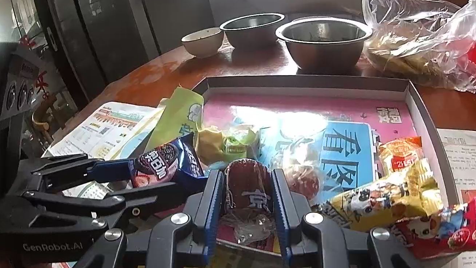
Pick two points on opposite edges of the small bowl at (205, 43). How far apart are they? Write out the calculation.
Real span ≈ 9.8 cm
Edges: (185, 49), (223, 37)
Apparent span = √((223 - 185)² + (49 - 37)²) = 40 px
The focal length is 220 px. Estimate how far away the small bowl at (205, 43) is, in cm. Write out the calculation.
Distance from the camera = focal length × real span / apparent span = 220 × 9.8 / 40 = 53.9 cm
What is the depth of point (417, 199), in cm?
9.1
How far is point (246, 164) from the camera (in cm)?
11.1
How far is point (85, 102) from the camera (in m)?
1.469
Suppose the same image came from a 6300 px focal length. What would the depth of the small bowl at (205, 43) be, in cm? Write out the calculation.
Distance from the camera = focal length × real span / apparent span = 6300 × 9.8 / 40 = 1543.5 cm
